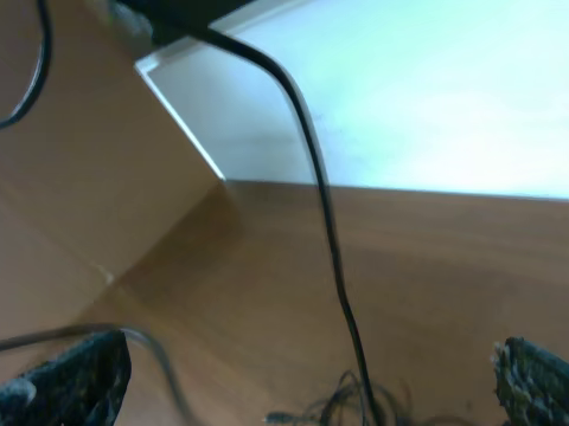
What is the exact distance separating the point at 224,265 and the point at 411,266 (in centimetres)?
41.3

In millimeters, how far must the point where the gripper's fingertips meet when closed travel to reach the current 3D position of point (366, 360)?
432

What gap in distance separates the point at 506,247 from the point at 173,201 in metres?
0.872

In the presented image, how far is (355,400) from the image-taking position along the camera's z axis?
45.2 cm

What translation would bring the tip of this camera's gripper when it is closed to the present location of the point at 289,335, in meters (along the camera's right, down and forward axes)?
(0.001, 0.151, 0.490)

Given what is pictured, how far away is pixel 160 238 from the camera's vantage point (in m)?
1.100

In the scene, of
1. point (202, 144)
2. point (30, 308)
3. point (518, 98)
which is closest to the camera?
point (518, 98)

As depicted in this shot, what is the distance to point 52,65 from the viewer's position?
0.909 m

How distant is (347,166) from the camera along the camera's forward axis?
77.8 centimetres

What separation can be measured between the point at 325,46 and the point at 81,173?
678 mm

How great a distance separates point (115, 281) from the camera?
1029 millimetres

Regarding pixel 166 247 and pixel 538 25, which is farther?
pixel 166 247

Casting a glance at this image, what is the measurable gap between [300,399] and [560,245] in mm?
388

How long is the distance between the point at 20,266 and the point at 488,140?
983mm

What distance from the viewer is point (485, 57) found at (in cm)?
45.3

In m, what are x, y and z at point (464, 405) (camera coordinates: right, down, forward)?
(0.188, 0.202, 0.386)

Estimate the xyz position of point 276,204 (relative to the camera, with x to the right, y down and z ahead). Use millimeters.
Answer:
(-16, -21, 917)

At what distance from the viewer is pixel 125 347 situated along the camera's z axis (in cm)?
9.5

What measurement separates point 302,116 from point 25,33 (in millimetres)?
637

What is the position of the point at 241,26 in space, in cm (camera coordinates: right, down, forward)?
(-7.6, -33.3, 69.3)

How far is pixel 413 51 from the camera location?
20.10 inches

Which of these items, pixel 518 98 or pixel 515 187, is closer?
pixel 518 98

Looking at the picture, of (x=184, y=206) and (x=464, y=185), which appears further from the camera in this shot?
(x=184, y=206)

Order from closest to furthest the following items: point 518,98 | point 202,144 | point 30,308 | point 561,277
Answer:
point 561,277
point 518,98
point 30,308
point 202,144

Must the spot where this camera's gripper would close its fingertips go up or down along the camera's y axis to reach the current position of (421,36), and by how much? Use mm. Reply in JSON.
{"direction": "up", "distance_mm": 267}

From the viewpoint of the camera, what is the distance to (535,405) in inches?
2.97

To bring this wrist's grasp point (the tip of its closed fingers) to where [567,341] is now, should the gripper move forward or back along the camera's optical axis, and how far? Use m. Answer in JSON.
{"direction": "forward", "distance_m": 0.283}
